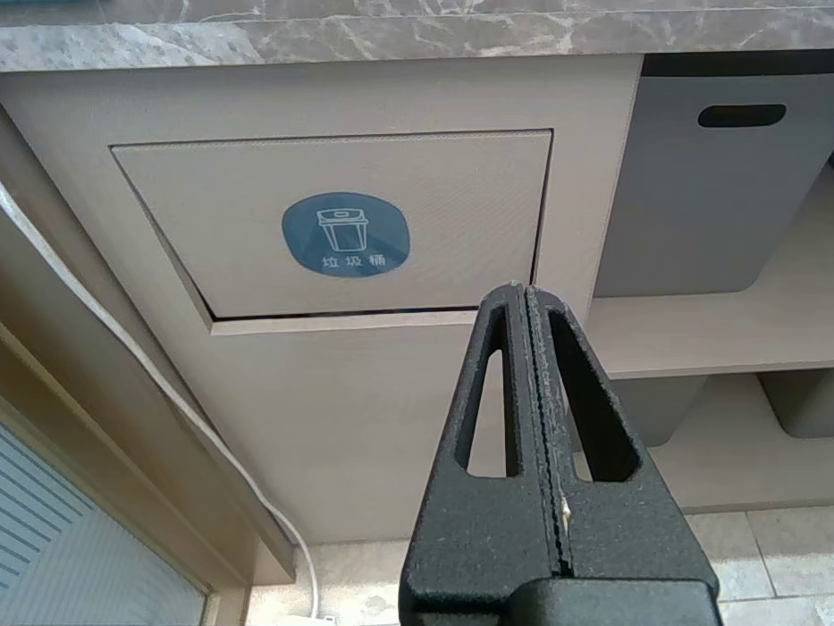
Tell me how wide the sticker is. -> About 99 mm.
